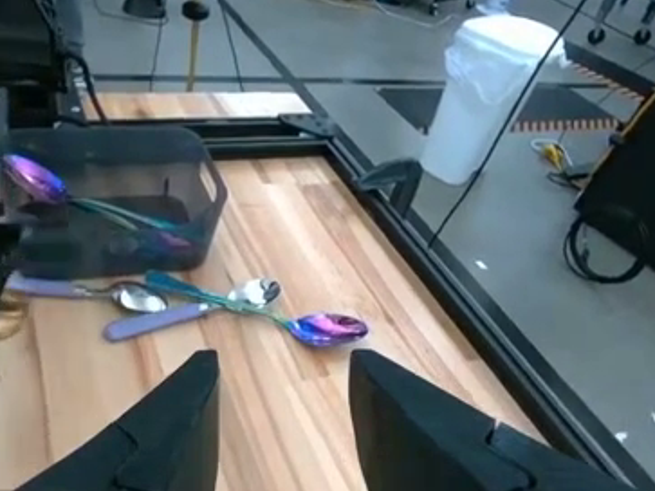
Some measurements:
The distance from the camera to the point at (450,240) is 2.385 m.
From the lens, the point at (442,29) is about 4.672 m away.
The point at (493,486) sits 0.063 m from the camera.
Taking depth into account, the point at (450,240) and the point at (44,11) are 2.007 m apart.
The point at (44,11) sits 0.528 m from the camera.
